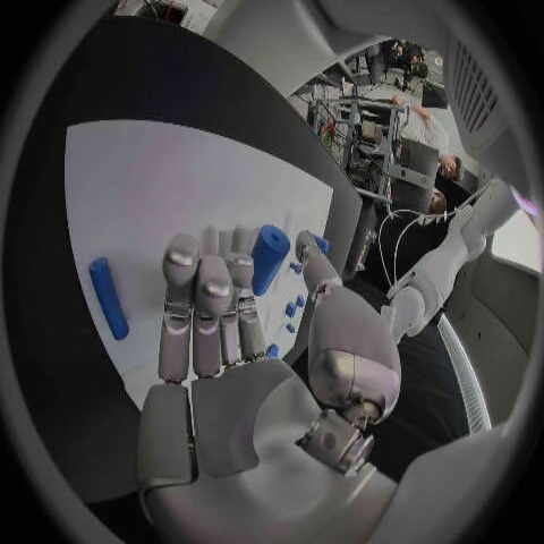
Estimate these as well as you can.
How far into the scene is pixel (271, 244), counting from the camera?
14.4 cm
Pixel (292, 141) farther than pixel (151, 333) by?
5.5 cm
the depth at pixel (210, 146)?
10.4 cm
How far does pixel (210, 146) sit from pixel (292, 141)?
11.7 cm
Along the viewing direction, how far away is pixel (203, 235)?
12.8 cm
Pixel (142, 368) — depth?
11.4 cm
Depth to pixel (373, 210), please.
117.4 cm
